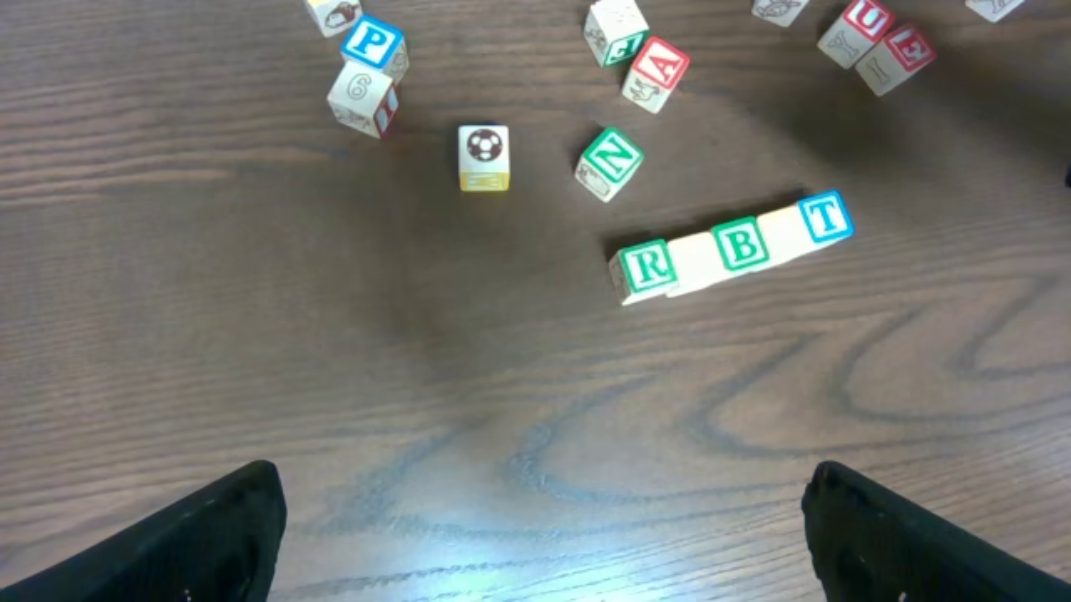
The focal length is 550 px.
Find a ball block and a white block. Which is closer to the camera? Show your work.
Ball block: at (362, 97), depth ≈ 32.3 cm
White block: at (901, 56), depth ≈ 36.7 cm
Compare the depths: 32.3 < 36.7
Answer: ball block
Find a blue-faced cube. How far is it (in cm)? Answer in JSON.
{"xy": [374, 47], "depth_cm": 32.9}
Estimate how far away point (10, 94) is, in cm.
33.4
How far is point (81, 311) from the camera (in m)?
0.313
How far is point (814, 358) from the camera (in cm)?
35.2
